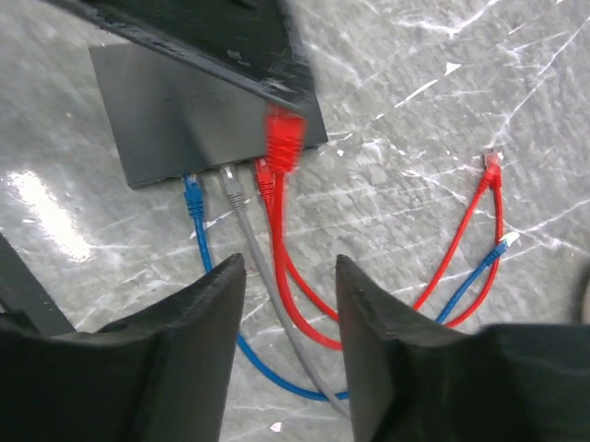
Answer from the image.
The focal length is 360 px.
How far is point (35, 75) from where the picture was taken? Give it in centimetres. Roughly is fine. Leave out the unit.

26

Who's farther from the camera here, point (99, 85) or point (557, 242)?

point (557, 242)

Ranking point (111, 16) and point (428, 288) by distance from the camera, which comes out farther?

point (428, 288)

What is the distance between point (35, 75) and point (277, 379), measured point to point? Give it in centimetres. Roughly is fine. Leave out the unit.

30

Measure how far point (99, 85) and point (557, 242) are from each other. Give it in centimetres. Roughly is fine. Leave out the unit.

48

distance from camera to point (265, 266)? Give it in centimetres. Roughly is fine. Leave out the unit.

30

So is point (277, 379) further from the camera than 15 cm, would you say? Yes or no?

Yes

